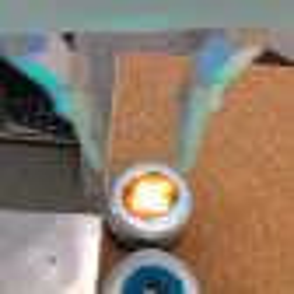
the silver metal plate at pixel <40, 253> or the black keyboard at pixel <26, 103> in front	the silver metal plate
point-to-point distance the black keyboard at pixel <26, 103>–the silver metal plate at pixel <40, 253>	45.5 inches
